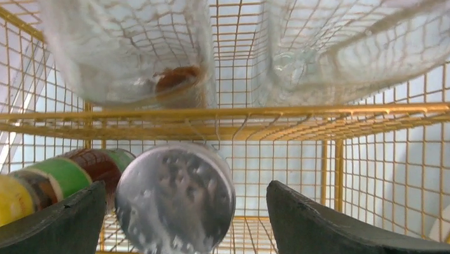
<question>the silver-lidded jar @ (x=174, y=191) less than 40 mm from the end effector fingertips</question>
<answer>yes</answer>
